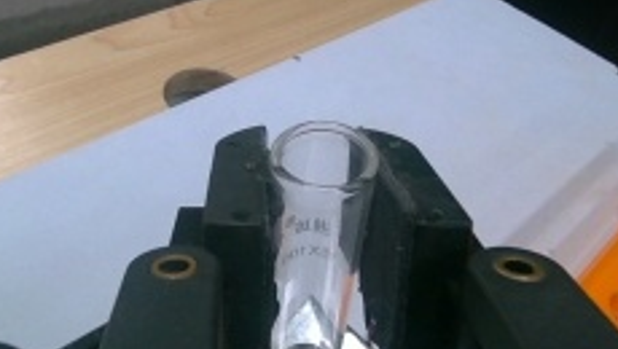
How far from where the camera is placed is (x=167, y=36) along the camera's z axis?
36.5cm

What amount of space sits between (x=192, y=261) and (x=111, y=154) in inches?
7.89

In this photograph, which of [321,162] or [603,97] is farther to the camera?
[603,97]

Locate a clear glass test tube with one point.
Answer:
(321, 237)

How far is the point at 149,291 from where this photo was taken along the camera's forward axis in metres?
0.07

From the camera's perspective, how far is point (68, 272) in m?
0.21

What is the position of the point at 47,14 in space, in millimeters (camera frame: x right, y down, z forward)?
(-688, -420, 1463)

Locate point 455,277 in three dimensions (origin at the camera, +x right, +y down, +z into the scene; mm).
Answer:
(20, 14, 82)

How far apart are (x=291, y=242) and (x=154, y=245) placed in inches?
5.98

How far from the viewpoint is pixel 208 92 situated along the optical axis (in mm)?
334

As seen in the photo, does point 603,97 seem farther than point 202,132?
Yes

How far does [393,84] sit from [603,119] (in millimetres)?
130

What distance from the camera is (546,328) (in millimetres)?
64

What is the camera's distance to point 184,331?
0.197 feet

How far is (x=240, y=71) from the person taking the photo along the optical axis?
356 millimetres

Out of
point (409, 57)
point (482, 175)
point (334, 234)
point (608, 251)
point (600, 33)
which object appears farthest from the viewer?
point (600, 33)

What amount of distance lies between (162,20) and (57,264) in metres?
0.21

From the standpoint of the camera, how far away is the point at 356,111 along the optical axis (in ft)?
1.05
